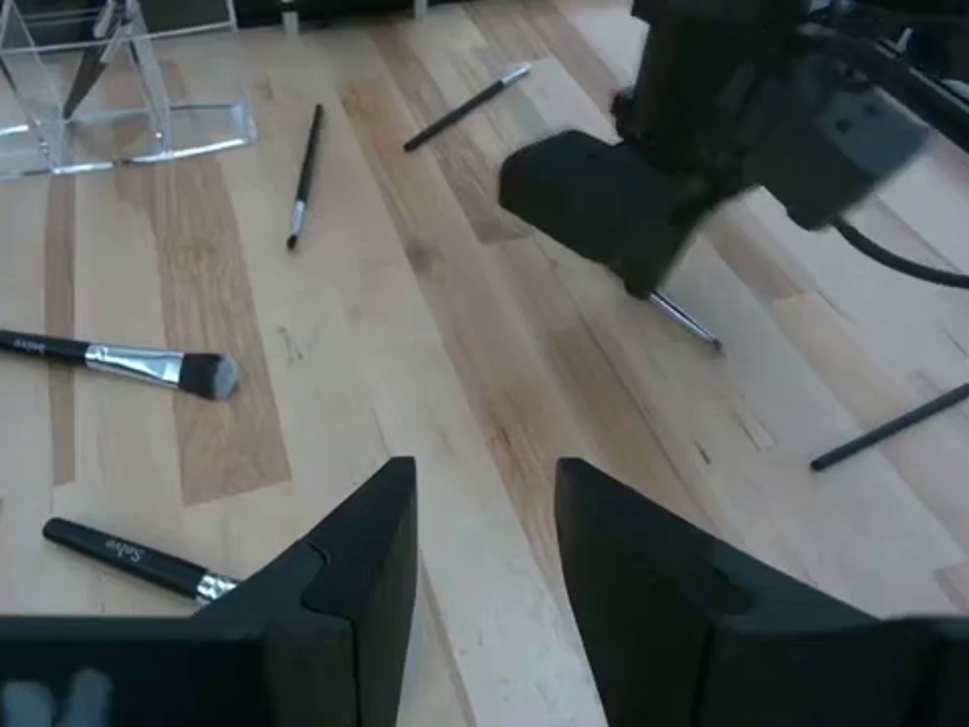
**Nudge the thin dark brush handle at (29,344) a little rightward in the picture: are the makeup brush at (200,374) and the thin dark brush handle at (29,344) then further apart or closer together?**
closer together

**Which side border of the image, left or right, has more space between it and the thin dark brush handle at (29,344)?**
right

